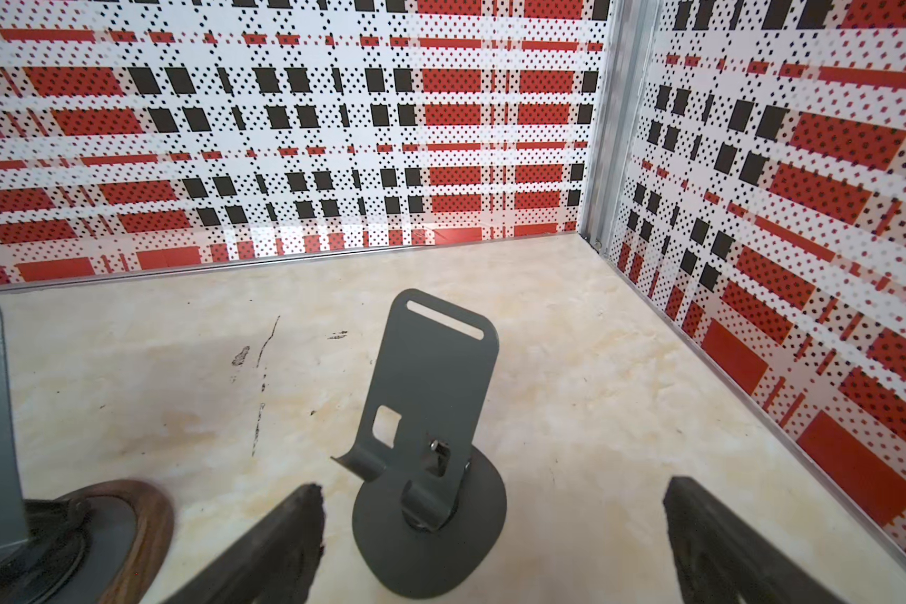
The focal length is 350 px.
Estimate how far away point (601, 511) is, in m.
0.20
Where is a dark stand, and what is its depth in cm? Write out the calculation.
Location: (430, 503)
Opposite edges: (411, 289), (426, 597)
Apparent size = √((426 − 411)² + (597 − 289)²) = 308 px
Physical size ≈ 14.1 cm
Distance = focal length × physical size / apparent size = 350 × 14.1 / 308 = 16.0 cm
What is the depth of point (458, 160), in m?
0.46
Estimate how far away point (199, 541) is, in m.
0.19
